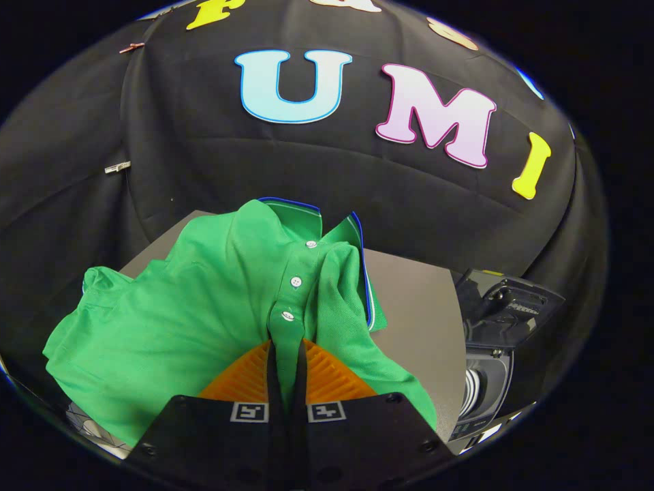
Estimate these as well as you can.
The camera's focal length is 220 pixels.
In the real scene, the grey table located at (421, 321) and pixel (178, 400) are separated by 0.256 m, point to point.
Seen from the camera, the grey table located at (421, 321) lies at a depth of 0.238 m.
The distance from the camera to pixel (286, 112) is 0.561 m.
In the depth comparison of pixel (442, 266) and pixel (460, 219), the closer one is pixel (460, 219).
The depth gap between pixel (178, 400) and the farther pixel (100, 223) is 0.523 m.
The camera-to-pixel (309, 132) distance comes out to 0.602 m.
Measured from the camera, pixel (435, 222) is 0.738 m away.
